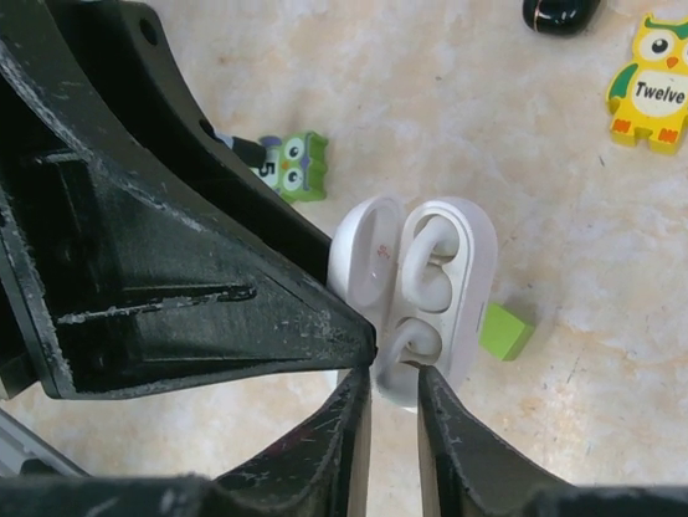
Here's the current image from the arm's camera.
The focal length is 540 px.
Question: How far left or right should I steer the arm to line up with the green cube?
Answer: 0.060 m right.

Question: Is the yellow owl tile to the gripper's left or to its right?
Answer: It's right for the yellow owl tile.

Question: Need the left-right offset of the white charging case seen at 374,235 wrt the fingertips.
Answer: For the white charging case: 0.005 m left.

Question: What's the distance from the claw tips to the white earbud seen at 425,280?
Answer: Around 0.028 m, I'd say.

